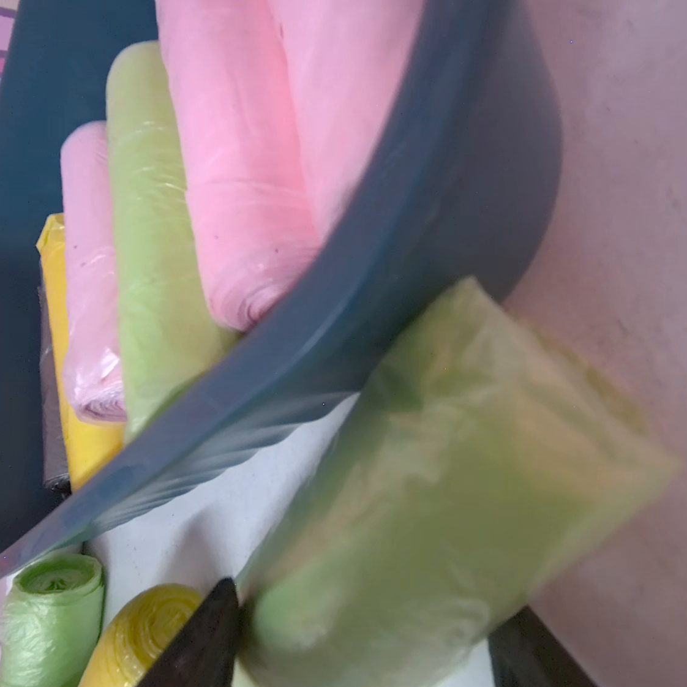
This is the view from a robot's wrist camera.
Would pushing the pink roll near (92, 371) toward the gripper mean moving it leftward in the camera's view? no
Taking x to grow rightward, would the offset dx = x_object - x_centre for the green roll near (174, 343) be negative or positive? negative
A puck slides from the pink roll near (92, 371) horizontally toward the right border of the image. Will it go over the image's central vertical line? yes
